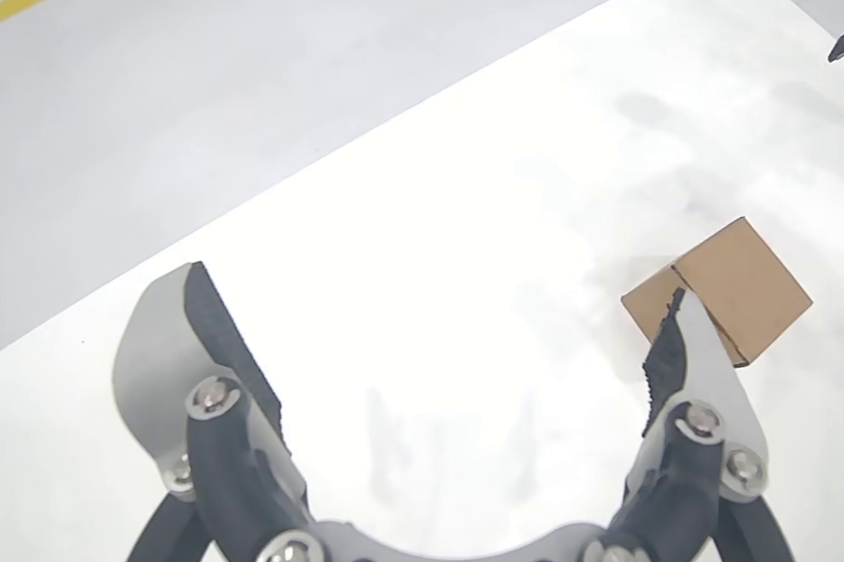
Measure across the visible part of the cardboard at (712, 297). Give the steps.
True span ≈ 8.5 cm
Opposite edges: (681, 256), (757, 356)
Span in the image = √((757 - 681)² + (356 - 256)²) = 126 px
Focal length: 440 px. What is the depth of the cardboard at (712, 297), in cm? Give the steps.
Distance from the camera = focal length × true span / span in the image = 440 × 8.5 / 126 = 29.7 cm
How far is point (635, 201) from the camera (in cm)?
41.0
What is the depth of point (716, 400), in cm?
8.0
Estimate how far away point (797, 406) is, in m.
0.36
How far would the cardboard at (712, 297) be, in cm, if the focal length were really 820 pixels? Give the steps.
Distance from the camera = focal length × true span / span in the image = 820 × 8.5 / 126 = 55.3 cm
